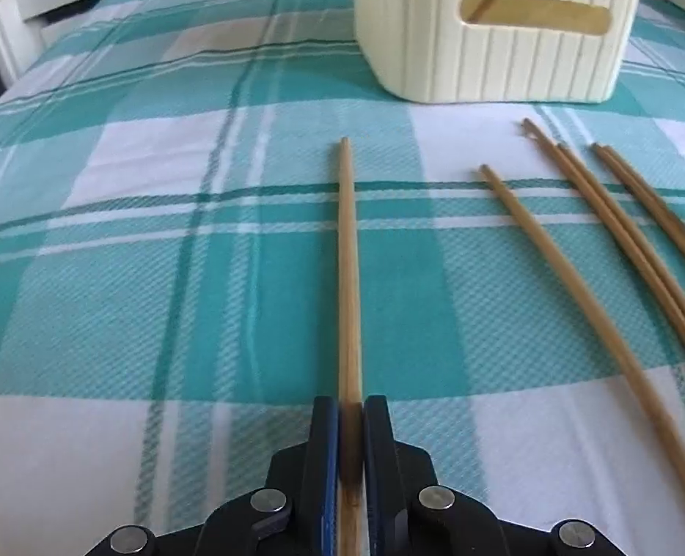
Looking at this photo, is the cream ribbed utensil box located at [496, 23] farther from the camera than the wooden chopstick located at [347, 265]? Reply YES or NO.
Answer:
YES.
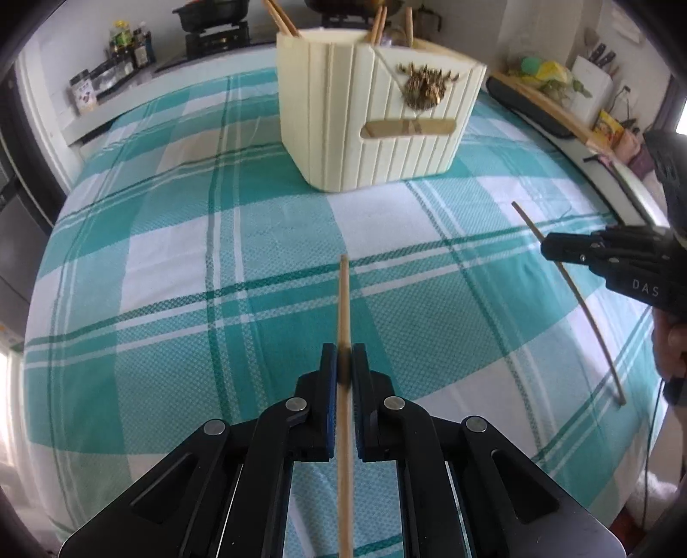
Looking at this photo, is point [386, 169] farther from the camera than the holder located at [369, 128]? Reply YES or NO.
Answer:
YES.
